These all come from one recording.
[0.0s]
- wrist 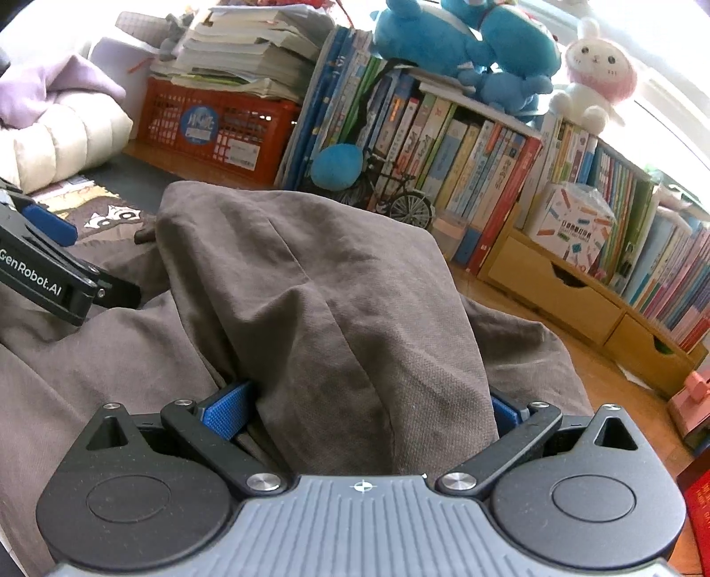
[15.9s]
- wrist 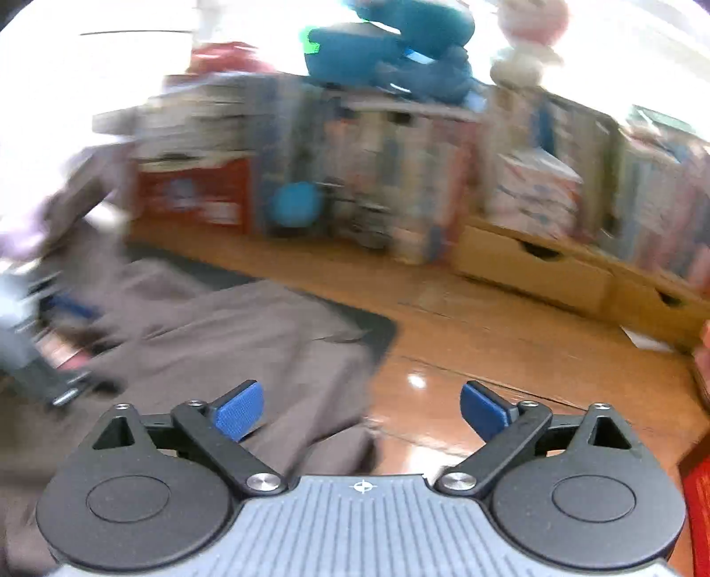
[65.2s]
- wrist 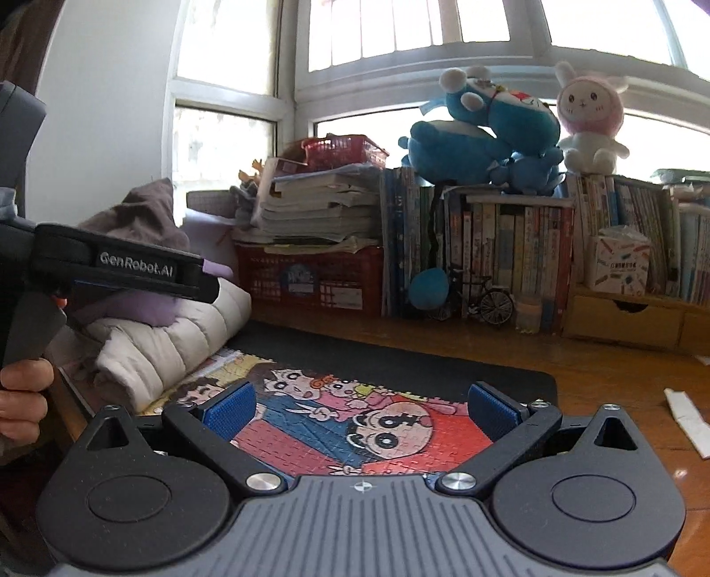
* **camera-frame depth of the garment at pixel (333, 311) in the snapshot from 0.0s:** 0.115 meters
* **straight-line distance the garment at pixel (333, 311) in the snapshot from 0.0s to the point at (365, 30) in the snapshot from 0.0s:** 0.493 meters
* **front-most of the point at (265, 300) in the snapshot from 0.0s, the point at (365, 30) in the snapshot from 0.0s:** the point at (265, 300) in the snapshot from 0.0s
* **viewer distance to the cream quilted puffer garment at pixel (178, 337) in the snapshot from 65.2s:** 0.326 meters
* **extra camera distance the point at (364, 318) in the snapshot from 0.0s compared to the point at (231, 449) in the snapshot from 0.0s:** 0.043 meters
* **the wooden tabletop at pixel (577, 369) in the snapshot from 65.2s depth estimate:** 0.340 meters
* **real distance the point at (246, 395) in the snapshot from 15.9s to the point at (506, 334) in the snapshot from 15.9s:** 0.354 meters
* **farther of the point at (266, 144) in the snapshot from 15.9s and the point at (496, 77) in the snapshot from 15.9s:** the point at (266, 144) in the snapshot from 15.9s
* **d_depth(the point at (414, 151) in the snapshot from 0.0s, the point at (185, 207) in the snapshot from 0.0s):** 0.306 meters
